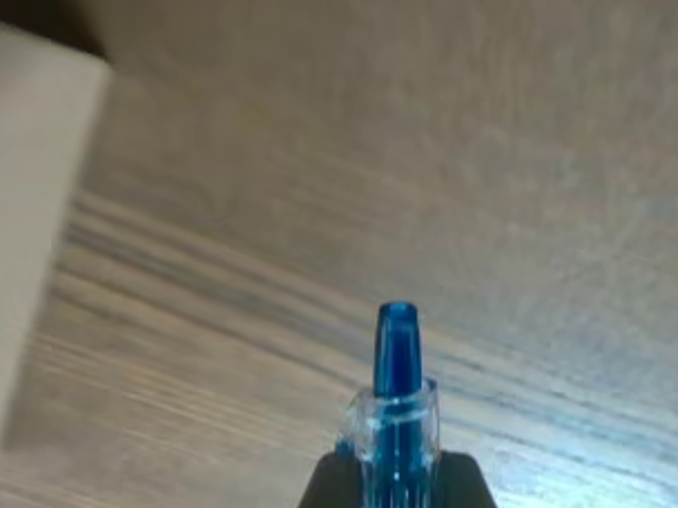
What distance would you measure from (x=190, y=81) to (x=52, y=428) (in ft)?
0.403

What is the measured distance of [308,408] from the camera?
0.794ft

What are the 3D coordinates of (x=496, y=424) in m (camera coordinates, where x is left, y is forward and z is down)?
(-0.052, 0.239, 0.056)

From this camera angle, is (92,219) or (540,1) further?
(92,219)

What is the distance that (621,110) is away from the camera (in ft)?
0.721

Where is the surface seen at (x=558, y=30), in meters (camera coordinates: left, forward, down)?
(-0.068, 0.217, -0.070)

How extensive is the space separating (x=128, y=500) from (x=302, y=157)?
0.129 m

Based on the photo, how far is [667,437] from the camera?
23.6 centimetres

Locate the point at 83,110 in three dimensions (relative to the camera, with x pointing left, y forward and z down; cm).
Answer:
(7.5, 21.9, -4.3)

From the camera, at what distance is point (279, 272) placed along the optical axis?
236mm

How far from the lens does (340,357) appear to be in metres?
0.239

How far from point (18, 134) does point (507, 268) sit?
0.145 m

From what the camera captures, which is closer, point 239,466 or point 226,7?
point 226,7

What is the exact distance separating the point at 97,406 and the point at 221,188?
0.084 m

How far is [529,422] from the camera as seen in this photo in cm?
23.8

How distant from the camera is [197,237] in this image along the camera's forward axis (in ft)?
0.773

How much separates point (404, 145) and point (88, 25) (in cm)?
10.5

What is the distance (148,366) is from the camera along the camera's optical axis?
243mm

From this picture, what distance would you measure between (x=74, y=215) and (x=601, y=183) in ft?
0.550

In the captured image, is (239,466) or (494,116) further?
(239,466)

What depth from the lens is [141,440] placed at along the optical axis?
248mm
